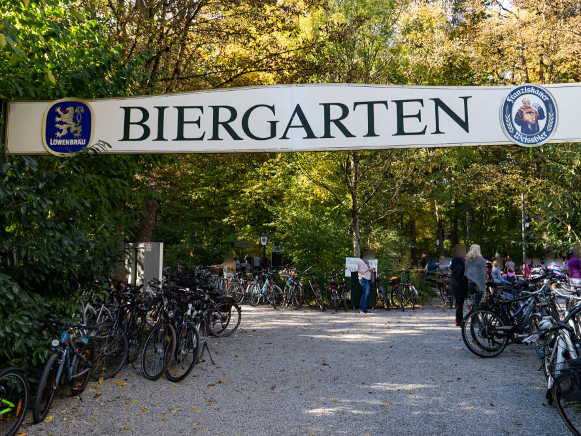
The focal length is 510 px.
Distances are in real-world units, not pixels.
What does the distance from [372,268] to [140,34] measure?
7.75 metres

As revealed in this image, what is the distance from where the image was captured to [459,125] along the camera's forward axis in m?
5.52

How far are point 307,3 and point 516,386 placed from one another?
31.9 feet

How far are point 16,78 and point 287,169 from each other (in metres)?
13.0

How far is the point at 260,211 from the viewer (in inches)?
1019

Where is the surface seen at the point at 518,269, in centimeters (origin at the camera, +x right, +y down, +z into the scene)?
(1283, 290, 2820)

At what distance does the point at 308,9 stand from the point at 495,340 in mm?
9439

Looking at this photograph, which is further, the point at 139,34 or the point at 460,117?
the point at 139,34

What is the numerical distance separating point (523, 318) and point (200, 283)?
20.1 ft

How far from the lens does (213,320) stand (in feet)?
30.6

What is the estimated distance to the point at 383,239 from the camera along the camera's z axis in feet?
58.6

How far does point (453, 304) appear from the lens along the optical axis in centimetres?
1410

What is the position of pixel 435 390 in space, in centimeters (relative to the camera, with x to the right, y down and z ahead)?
(166, 198, 577)

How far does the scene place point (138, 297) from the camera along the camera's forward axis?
7.85 m

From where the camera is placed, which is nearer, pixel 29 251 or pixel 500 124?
pixel 29 251

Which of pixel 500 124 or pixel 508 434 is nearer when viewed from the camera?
pixel 508 434

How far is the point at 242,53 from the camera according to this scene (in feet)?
46.8

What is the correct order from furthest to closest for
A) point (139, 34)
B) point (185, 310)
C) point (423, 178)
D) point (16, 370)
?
1. point (423, 178)
2. point (139, 34)
3. point (185, 310)
4. point (16, 370)

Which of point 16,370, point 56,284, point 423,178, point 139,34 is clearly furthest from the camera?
point 423,178

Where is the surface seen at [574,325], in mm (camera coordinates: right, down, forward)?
(3081, 1164, 5435)

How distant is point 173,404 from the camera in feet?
17.6

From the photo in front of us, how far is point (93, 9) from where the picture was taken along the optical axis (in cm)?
1005

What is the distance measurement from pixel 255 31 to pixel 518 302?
29.2 ft
